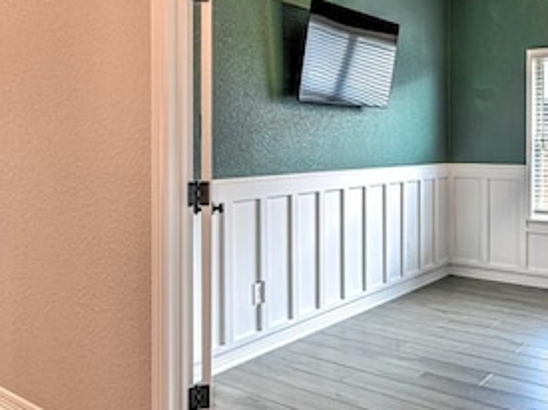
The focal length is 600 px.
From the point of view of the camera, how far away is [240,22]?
3.50m

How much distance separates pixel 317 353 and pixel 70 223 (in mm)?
1833

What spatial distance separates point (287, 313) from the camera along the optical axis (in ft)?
12.9

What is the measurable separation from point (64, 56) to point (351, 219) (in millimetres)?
2496

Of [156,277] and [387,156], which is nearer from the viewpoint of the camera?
[156,277]

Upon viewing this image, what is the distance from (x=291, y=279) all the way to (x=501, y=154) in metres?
2.55

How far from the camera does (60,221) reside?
258 cm

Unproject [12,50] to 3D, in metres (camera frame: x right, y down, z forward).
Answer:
(-1.18, -0.71, 2.72)

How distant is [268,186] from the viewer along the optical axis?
12.2ft

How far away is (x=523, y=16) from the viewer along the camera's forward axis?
5034mm

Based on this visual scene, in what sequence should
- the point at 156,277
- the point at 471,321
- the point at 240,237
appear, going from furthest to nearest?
the point at 471,321 > the point at 240,237 > the point at 156,277

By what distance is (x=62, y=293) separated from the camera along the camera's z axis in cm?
261

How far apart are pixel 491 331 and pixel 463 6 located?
3012 millimetres

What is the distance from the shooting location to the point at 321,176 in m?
4.11

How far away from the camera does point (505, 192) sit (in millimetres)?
5306

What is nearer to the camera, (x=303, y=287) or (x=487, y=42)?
(x=303, y=287)

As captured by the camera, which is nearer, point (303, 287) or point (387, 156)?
point (303, 287)

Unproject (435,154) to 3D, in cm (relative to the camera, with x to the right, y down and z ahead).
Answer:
(148, -47, 543)

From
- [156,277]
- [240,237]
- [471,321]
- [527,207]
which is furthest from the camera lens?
[527,207]

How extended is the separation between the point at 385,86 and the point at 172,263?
287 cm

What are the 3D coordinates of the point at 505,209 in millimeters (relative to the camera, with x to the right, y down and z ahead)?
(2072, 35, 5314)

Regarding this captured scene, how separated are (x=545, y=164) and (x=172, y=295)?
4.07 meters

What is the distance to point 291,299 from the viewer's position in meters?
3.95
